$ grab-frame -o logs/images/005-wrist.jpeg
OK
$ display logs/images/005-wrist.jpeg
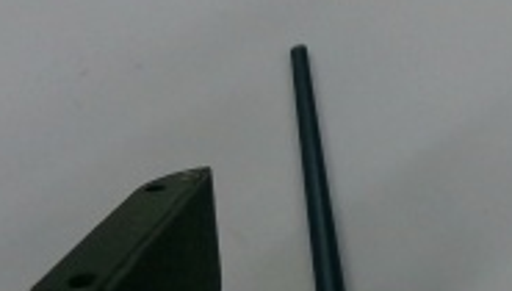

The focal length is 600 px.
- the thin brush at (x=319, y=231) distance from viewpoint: 0.17 meters
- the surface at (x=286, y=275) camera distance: 0.16 meters
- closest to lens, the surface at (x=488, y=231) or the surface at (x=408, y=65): the surface at (x=488, y=231)
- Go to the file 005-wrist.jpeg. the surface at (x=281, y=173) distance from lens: 0.18 meters
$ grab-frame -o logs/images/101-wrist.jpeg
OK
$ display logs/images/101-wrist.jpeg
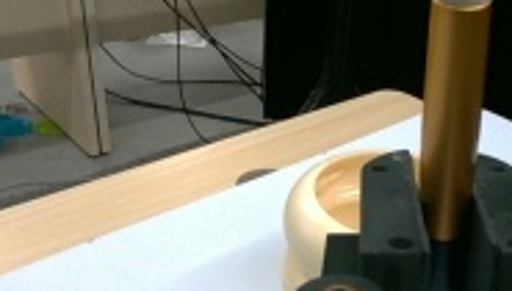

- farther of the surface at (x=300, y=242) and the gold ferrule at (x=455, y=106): the surface at (x=300, y=242)
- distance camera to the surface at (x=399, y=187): 0.09 meters
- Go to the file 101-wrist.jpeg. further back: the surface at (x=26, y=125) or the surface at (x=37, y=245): the surface at (x=26, y=125)
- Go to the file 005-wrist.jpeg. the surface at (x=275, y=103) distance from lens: 0.19 meters
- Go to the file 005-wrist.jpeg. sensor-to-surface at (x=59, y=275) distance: 0.07 meters
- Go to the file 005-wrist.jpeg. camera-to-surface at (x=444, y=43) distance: 0.18 meters
